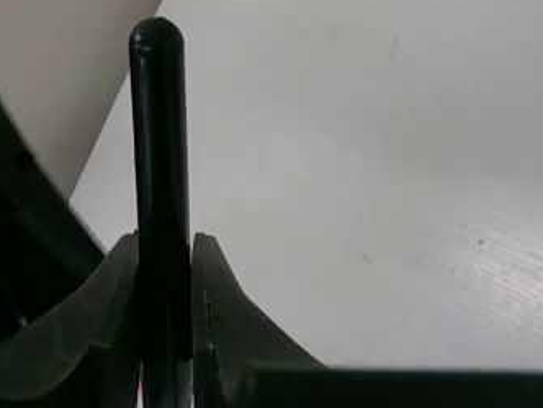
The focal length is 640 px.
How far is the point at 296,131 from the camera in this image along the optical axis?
0.509m

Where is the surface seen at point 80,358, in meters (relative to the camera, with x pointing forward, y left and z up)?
(0.076, 0.023, -0.018)

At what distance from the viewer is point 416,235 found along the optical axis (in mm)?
406

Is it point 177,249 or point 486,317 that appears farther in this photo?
point 486,317

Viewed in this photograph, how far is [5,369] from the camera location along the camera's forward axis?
0.233 feet

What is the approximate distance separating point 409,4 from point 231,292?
1.332ft

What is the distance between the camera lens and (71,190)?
2.612ft

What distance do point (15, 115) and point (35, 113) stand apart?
0.024 meters

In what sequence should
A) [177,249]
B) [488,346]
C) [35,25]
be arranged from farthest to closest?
[35,25] → [488,346] → [177,249]

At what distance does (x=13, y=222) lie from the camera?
175mm

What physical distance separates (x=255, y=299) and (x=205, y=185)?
0.429 ft

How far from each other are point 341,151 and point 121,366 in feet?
1.303

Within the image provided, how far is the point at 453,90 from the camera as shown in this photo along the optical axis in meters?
0.417

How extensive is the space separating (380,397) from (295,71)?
51.2cm

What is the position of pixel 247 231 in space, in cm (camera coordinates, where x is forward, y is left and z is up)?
(51.5, 2.0, -2.2)

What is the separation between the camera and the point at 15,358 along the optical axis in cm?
7.5

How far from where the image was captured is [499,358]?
0.350 meters

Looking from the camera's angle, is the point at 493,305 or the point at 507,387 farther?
the point at 493,305

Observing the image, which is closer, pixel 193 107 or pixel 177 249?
pixel 177 249

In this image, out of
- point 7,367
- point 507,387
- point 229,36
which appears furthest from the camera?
point 229,36

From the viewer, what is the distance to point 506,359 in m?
0.348

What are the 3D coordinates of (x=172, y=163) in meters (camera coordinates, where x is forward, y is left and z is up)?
(0.110, 0.017, 0.007)

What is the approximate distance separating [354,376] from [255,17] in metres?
0.590
